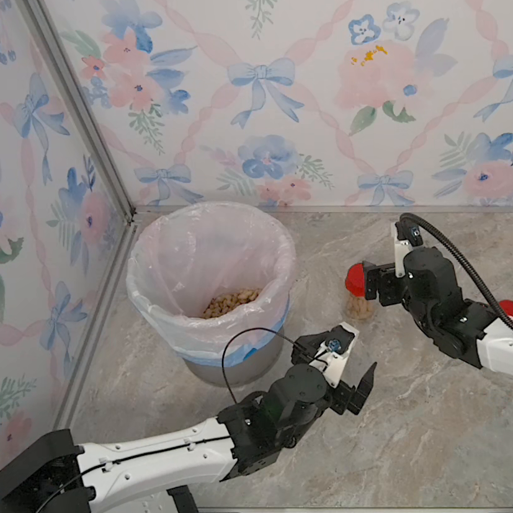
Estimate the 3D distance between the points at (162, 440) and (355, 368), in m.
0.495
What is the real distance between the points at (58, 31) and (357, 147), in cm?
66.4
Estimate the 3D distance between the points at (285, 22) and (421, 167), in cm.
47.9
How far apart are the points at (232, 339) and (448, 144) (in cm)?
74.4
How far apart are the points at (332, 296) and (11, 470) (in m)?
0.704
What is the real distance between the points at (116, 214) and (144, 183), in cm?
12.7
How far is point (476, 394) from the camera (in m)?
0.920
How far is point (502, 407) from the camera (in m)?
0.903
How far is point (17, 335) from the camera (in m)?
0.835
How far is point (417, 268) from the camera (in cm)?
64.6
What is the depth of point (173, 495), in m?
0.662
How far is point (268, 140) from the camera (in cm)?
110.6
